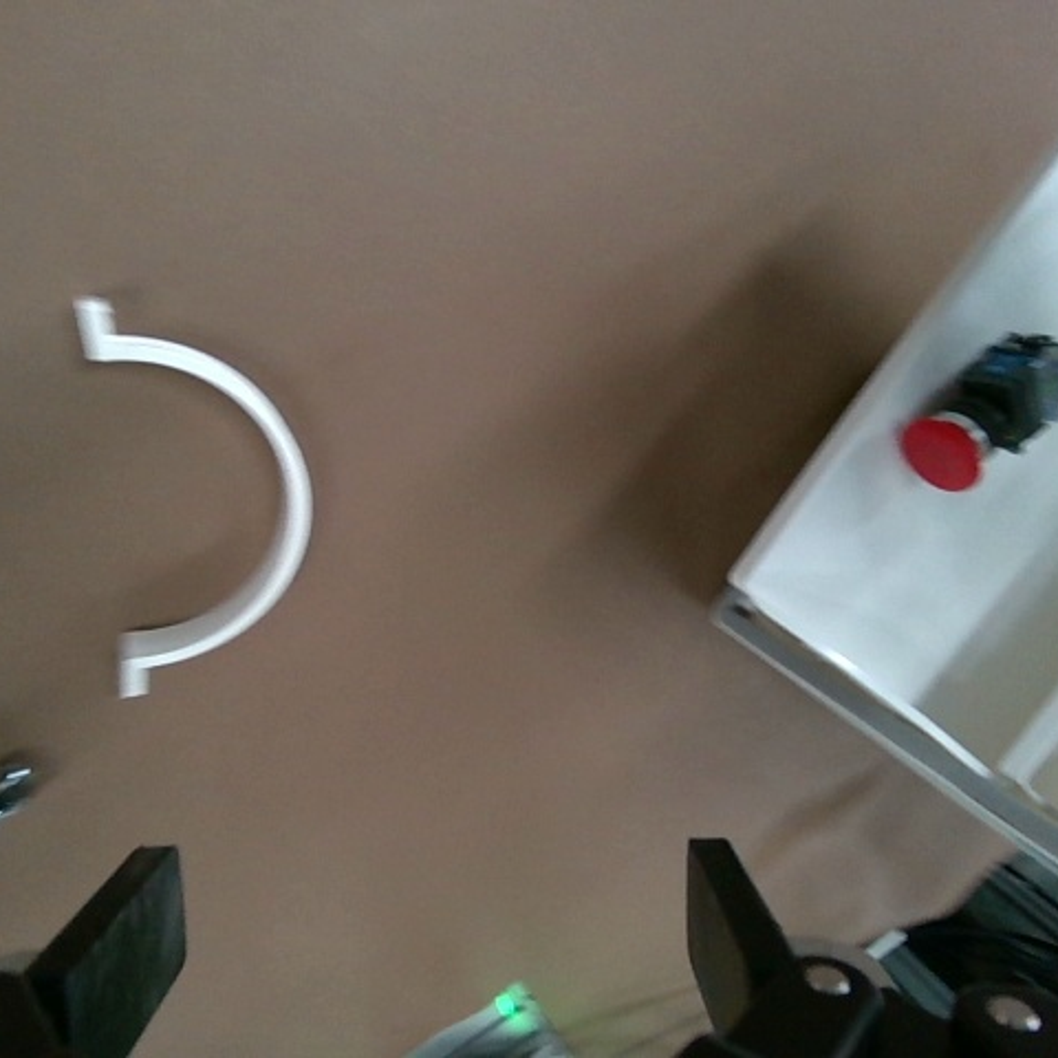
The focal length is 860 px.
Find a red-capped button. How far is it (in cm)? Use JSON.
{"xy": [940, 446], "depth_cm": 38.8}
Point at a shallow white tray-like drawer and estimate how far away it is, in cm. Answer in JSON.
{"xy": [999, 629], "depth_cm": 43.9}
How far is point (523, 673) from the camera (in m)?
0.54
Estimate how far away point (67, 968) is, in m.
0.11
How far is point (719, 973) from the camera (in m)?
0.13
